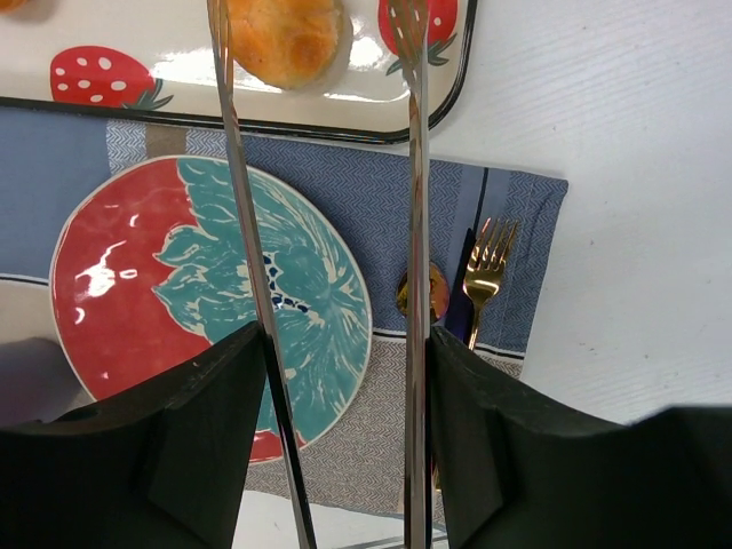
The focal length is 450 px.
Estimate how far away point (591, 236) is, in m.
0.277
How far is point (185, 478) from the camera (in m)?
0.085
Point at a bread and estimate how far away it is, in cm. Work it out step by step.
Location: (283, 39)
Edge pixels: (232, 44), (337, 44)
Span in the image = 337 - 232 = 105 px
Physical span: about 5.6 cm
Depth = focal length * physical span / span in the image = 450 * 5.6 / 105 = 24.0 cm
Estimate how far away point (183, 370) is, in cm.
10.2
